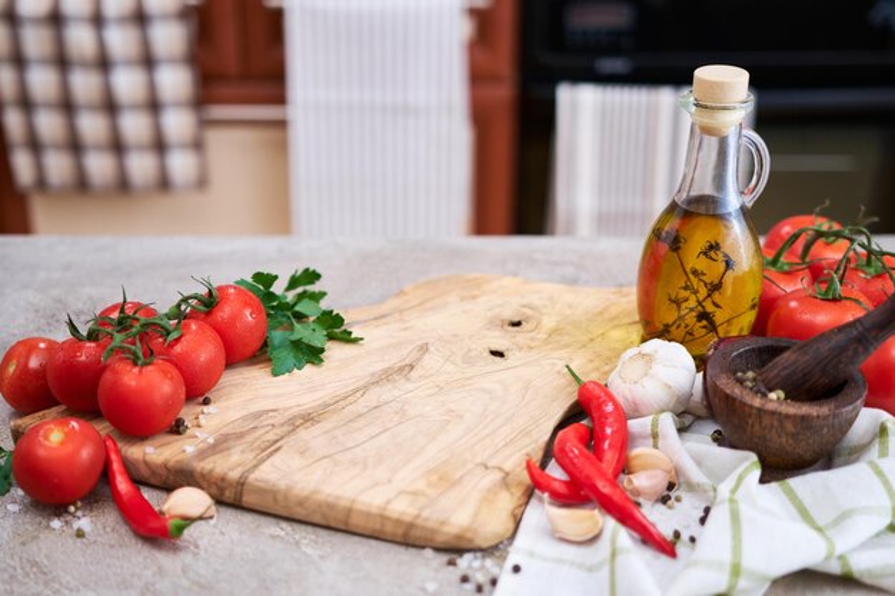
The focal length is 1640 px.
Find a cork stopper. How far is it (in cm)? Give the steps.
Pixel: (719, 97)
Opposite edges: (714, 135), (725, 65)
Apparent span = sqrt((725 - 714)^2 + (135 - 65)^2) = 71 px
Actual span ≈ 4.8 cm
Depth = focal length * actual span / apparent span = 1640 * 4.8 / 71 = 110.9 cm
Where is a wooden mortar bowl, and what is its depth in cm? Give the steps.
Pixel: (774, 418)
Opposite edges: (705, 372), (841, 439)
Apparent span = sqrt((841 - 705)^2 + (439 - 372)^2) = 152 px
Actual span ≈ 9.4 cm
Depth = focal length * actual span / apparent span = 1640 * 9.4 / 152 = 101.4 cm
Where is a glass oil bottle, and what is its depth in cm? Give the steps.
Pixel: (706, 226)
Opposite edges: (689, 352), (729, 66)
Apparent span = sqrt((729 - 689)^2 + (352 - 66)^2) = 289 px
Actual span ≈ 20.2 cm
Depth = focal length * actual span / apparent span = 1640 * 20.2 / 289 = 114.6 cm
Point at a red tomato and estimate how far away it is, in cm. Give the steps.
Pixel: (812, 313)
Opposite edges: (768, 322), (868, 302)
Apparent span = sqrt((868 - 768)^2 + (322 - 302)^2) = 102 px
Actual span ≈ 7.0 cm
Depth = focal length * actual span / apparent span = 1640 * 7.0 / 102 = 112.5 cm
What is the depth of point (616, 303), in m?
1.300
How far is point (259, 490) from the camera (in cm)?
102.9
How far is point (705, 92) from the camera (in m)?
1.098
